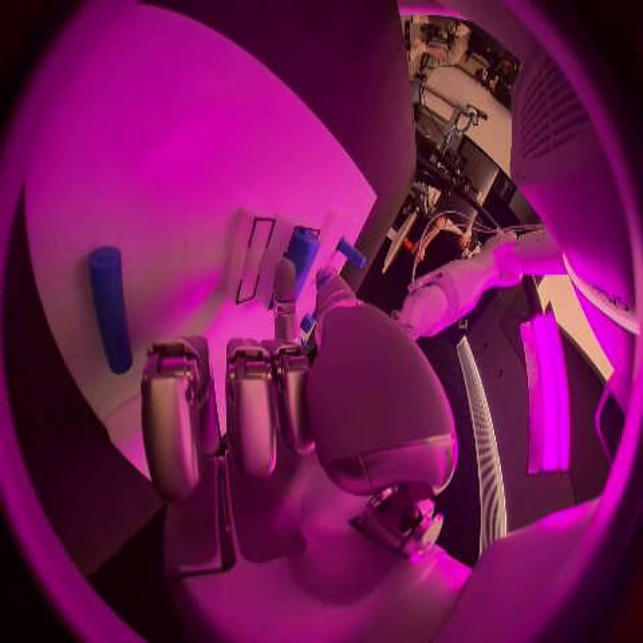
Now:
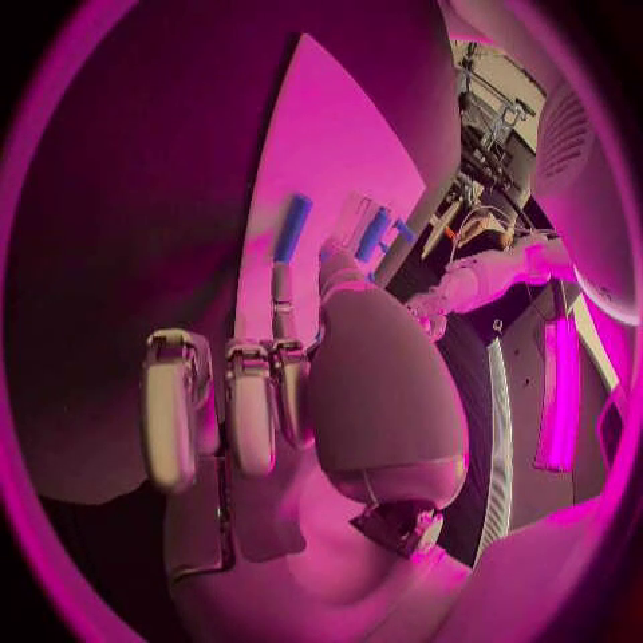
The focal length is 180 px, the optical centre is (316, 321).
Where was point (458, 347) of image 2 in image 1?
[428, 354]
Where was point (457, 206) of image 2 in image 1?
[414, 217]
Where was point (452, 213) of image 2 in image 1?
[409, 225]
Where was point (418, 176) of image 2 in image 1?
[364, 183]
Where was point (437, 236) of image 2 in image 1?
[395, 250]
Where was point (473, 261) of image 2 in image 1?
[438, 276]
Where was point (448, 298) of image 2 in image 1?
[414, 324]
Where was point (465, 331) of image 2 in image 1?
[433, 337]
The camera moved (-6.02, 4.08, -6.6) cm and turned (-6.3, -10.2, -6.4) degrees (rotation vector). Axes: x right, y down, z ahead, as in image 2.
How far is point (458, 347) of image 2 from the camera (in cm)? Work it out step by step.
In image 1: (428, 354)
Lens distortion: too large to triangulate
Depth by eye ≈ 178.1 cm
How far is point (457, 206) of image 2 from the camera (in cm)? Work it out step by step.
In image 1: (414, 217)
Lens distortion: too large to triangulate
Depth by eye ≈ 116.9 cm
